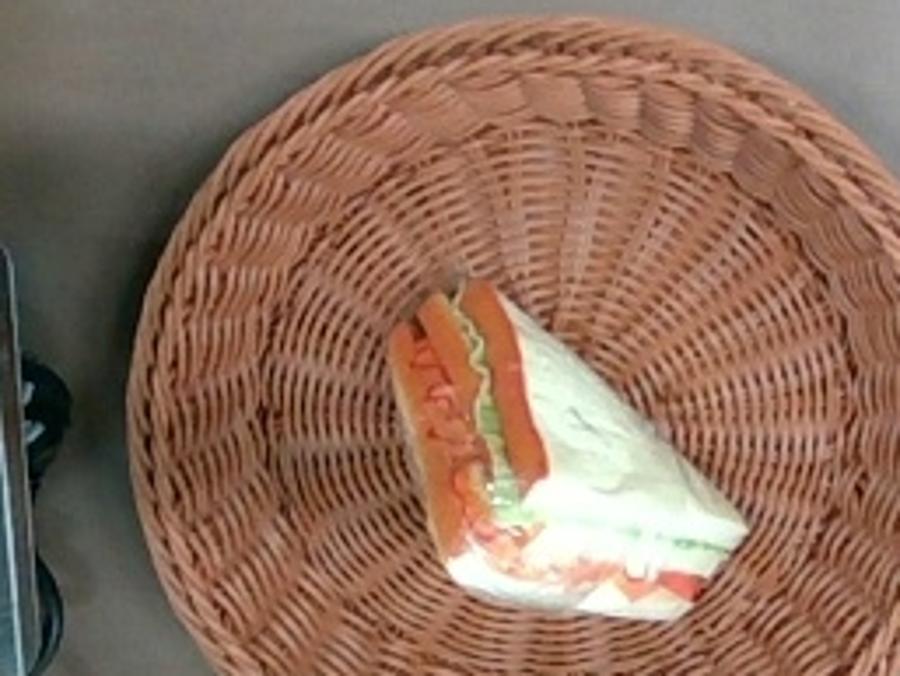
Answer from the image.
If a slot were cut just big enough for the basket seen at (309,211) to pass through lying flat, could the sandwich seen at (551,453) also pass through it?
Yes.

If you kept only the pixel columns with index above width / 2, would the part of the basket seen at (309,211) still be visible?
No.

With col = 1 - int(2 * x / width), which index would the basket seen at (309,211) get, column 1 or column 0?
Column 1.

